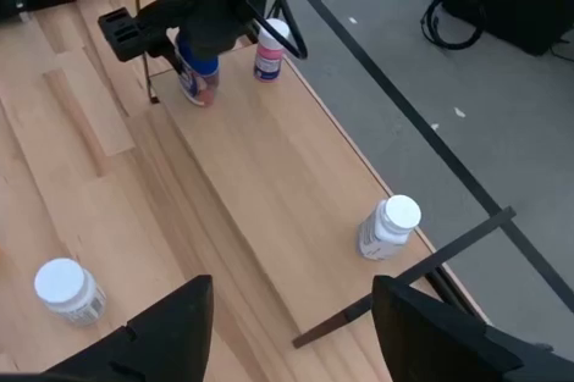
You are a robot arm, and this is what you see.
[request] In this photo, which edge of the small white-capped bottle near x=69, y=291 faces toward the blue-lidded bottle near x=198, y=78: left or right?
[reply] right
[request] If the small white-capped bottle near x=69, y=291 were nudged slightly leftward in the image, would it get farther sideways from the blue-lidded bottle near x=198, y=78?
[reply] yes
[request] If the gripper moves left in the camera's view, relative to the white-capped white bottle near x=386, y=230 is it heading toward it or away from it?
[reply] away from it
